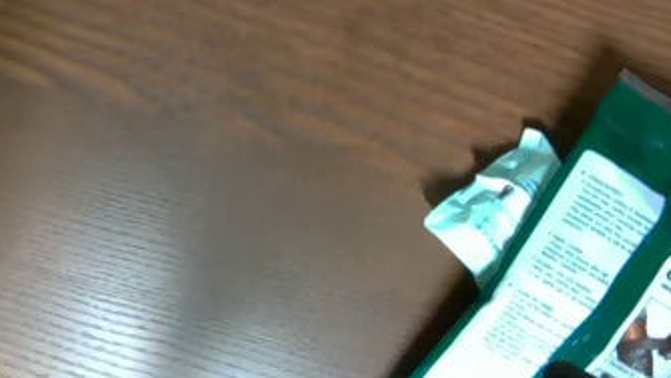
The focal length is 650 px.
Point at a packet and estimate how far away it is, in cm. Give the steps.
Location: (475, 222)
Endpoints: (454, 251), (555, 157)
Span in pixels = sqrt((555 - 454)^2 + (251 - 157)^2) = 138 px
Real span: about 7.6 cm
Distance from the camera = focal length * real span / span in pixels = 650 * 7.6 / 138 = 35.8 cm
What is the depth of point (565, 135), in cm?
37.7
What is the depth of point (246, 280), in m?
0.387
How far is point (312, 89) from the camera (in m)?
0.371
